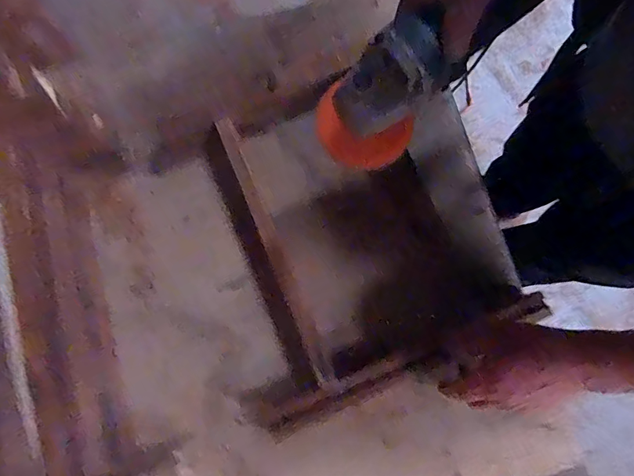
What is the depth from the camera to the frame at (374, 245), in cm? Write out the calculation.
Opposite edges: (220, 120), (350, 406)
Real size parallel to the image plane ≈ 37.5 cm
Size in the image = √((350 − 220)² + (406 − 120)²) = 314 px
Focal length ≈ 440 px
Depth = focal length × real size / size in the image = 440 × 37.5 / 314 = 52.5 cm
